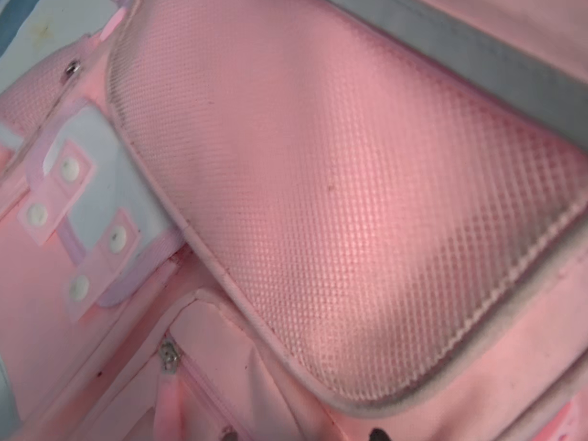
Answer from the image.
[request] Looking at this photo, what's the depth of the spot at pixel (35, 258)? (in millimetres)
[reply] Approx. 183 millimetres
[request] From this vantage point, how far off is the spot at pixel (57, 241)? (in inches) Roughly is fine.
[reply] Approx. 7 inches
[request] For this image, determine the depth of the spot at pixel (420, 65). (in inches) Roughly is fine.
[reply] Approx. 4 inches
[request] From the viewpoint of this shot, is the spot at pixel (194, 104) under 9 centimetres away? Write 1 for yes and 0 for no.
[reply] 0
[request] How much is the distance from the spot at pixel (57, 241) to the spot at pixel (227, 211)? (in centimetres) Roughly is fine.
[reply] Approx. 12 centimetres
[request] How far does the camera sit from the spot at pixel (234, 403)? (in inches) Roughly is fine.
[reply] Approx. 5 inches
